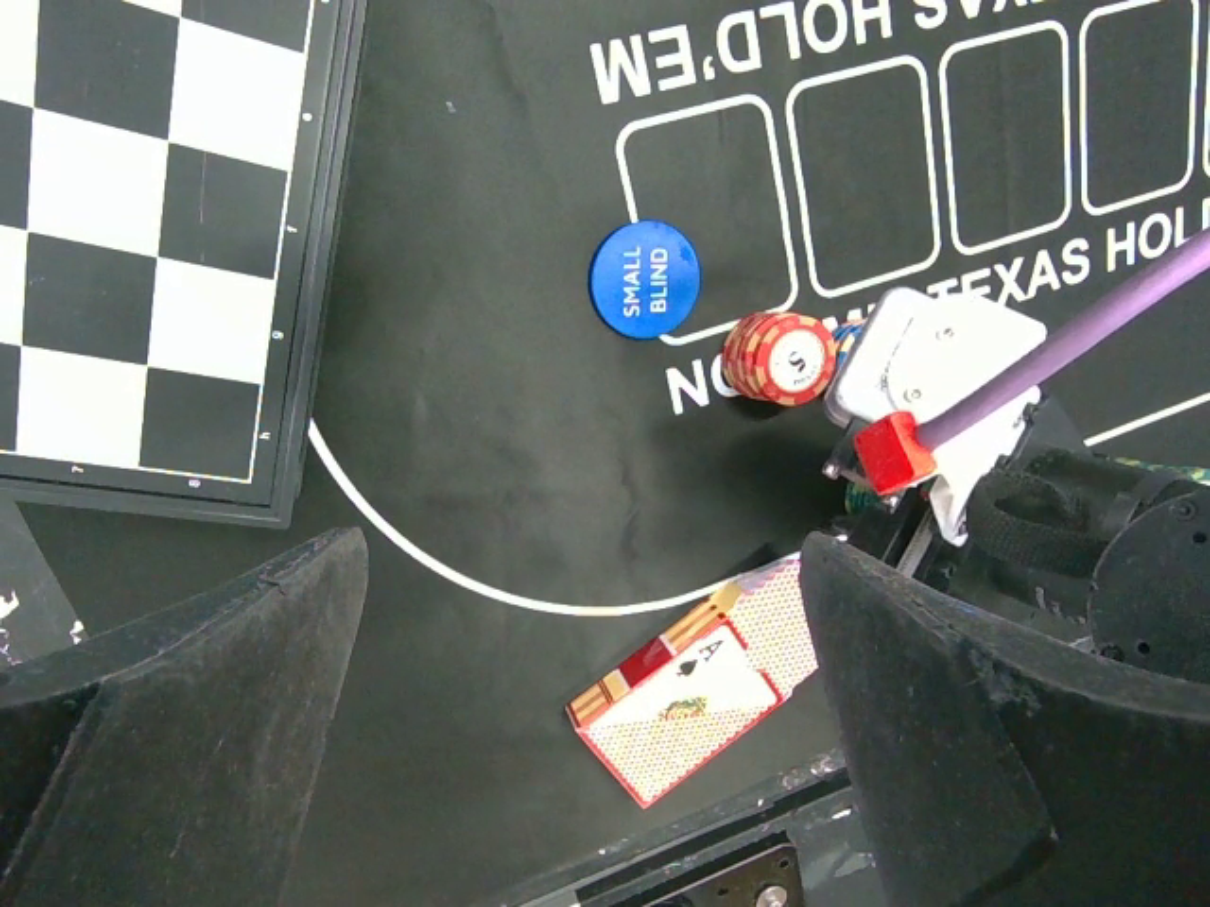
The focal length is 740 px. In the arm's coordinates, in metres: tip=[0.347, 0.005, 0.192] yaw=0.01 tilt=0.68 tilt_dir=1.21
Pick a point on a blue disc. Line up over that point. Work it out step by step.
Blue disc: at (643, 280)
Where the gripper would land: (467, 402)
Error right in the picture ≈ 0.076 m
Error up in the picture ≈ 0.050 m
Picture right, in the arm's axes = (cos(yaw), sin(yaw)) = (cos(0.01), sin(0.01)) = (1.000, 0.010)
Picture up, in the arm's axes = (-sin(yaw), cos(yaw)) = (-0.010, 1.000)
Move = error right × picture right + error up × picture up = 0.076 × (1.000, 0.010) + 0.050 × (-0.010, 1.000) = (0.075, 0.051) m
Goal = tip + move = (0.347, 0.005) + (0.075, 0.051) = (0.422, 0.056) m
Length of the move = √(0.075² + 0.051²) = 0.091 m
Lined up to begin with (within 0.02 m)? 0.091 ≥ 0.02, so no
